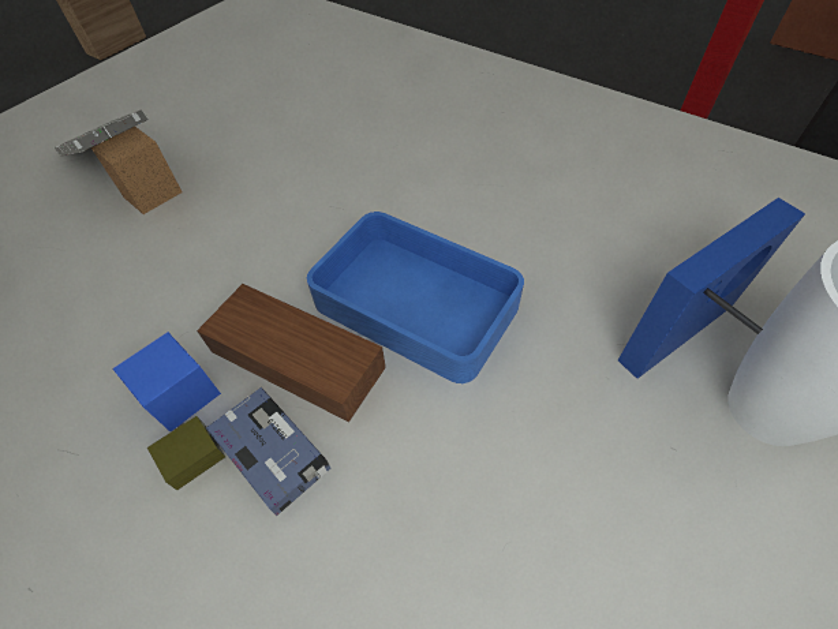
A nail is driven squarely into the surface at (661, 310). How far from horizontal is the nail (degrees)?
Approximately 0°.
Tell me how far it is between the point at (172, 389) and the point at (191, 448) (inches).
Approximately 1.6 inches.
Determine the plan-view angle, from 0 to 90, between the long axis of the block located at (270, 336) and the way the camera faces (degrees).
Approximately 59°.
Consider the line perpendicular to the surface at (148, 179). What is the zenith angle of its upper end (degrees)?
Approximately 90°.
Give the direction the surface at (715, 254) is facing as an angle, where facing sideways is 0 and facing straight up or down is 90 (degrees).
Approximately 90°.
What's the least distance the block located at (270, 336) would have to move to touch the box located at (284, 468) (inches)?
Approximately 0.4 inches.
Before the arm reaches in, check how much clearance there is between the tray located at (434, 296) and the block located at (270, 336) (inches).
Approximately 0.6 inches.
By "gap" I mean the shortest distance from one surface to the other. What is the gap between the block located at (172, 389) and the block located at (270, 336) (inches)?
Approximately 0.6 inches.
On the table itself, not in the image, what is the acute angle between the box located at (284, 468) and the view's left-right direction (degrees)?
Approximately 46°.
